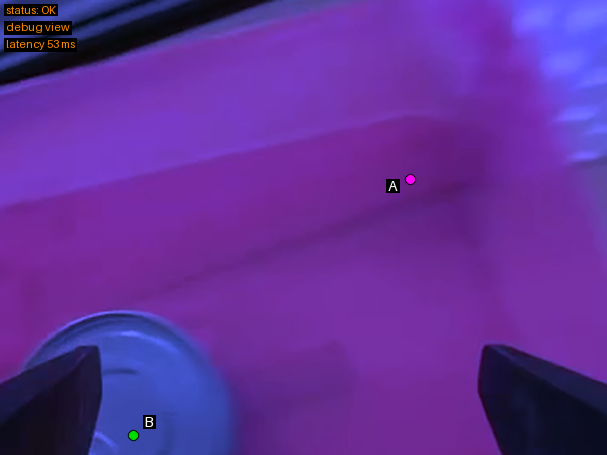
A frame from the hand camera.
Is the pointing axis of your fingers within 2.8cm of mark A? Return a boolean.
False
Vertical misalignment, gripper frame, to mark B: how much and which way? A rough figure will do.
7cm down.
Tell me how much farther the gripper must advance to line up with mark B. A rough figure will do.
7cm.
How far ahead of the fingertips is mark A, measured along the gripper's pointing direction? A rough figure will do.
15cm.
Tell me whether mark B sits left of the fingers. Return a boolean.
True
